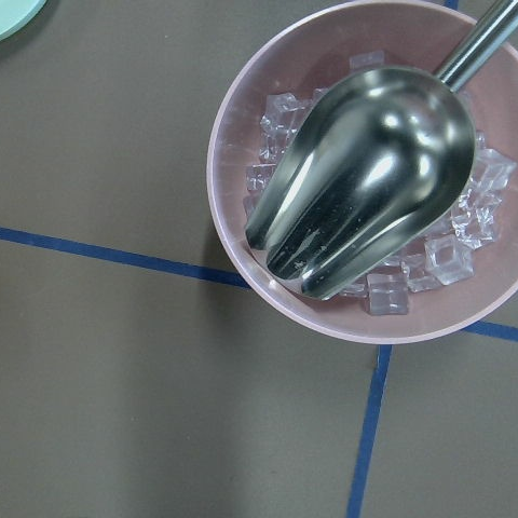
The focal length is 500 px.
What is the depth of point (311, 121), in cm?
29.7
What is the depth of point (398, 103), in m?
0.287
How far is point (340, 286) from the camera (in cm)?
31.3
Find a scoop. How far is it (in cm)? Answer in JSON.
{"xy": [376, 164], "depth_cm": 29.8}
